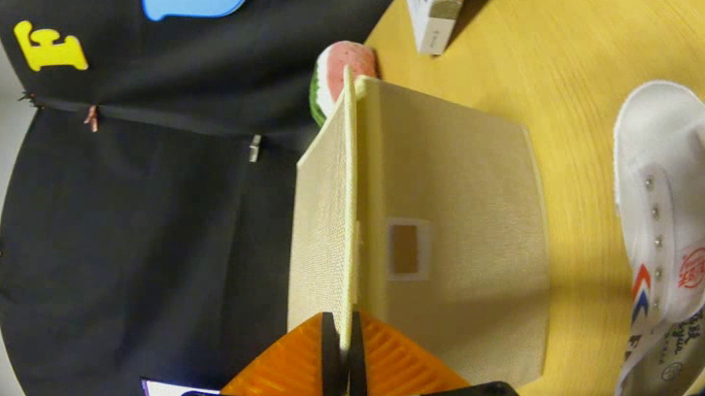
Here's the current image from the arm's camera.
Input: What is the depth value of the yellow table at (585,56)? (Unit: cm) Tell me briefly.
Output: Estimated at 20.0 cm.
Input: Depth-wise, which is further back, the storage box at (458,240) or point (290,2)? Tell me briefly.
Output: My answer is point (290,2).
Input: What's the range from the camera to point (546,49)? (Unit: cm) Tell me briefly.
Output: Estimated at 24.3 cm.
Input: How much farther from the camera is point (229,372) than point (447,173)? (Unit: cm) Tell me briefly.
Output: About 69.3 cm further away.
